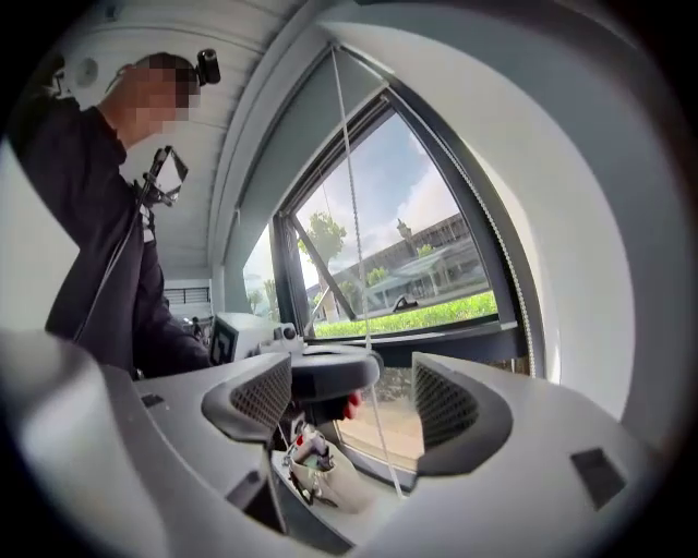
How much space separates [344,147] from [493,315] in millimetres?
766

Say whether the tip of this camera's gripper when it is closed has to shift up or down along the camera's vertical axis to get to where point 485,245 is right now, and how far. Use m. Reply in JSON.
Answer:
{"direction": "up", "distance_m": 0.112}

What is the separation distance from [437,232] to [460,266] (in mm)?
159

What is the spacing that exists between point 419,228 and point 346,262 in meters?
0.40

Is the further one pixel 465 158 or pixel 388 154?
pixel 388 154

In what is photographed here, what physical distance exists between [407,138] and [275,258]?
85.4 centimetres

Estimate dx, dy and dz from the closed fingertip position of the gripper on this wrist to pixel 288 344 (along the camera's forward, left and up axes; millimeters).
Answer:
(80, 66, -31)

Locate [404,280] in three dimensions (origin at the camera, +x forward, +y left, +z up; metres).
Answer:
(0.720, -0.250, -0.018)

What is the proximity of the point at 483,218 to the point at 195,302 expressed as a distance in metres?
8.37

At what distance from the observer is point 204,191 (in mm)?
1481

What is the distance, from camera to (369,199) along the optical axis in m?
0.69

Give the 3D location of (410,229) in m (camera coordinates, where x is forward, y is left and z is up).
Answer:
(0.625, -0.249, 0.190)

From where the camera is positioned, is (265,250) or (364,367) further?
(265,250)

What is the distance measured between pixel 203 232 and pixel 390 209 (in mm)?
3002

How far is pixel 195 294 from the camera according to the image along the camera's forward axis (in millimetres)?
5306

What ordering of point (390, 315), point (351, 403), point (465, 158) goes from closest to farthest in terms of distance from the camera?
point (351, 403) → point (465, 158) → point (390, 315)

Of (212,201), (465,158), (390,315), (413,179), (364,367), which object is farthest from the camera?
(212,201)

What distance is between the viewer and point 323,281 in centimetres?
102.2

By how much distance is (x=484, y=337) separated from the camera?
0.27 metres

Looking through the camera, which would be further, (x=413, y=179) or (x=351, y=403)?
(x=413, y=179)

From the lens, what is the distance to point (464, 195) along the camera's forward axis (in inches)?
10.95

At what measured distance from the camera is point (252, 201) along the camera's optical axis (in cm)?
121.8

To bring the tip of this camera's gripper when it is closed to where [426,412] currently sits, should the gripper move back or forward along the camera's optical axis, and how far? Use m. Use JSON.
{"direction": "back", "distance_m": 0.023}

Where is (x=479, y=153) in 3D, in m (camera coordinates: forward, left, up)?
(0.194, -0.220, 0.208)

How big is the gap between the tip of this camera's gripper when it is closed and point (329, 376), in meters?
0.02

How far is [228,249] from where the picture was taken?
2115mm

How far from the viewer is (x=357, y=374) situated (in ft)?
0.36
